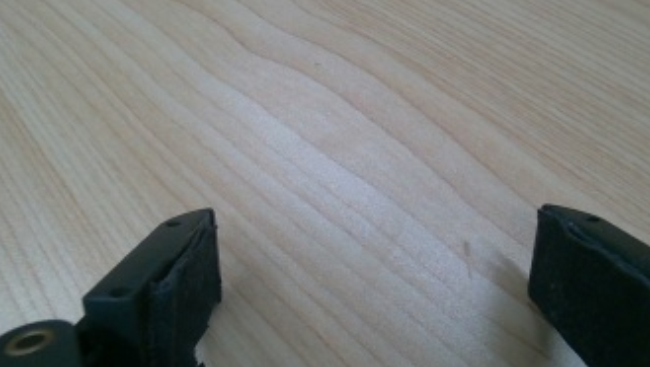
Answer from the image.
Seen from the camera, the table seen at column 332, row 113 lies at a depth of 0.132 m.
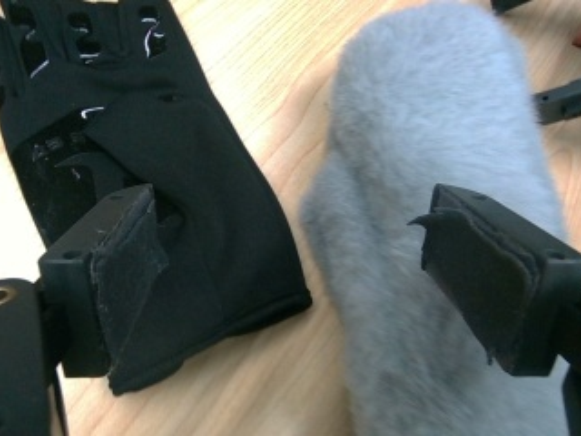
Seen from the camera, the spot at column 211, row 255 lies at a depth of 0.154 m.
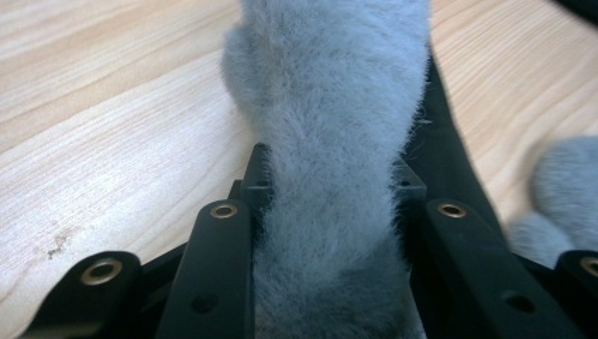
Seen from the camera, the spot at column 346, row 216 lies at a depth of 0.079 m.
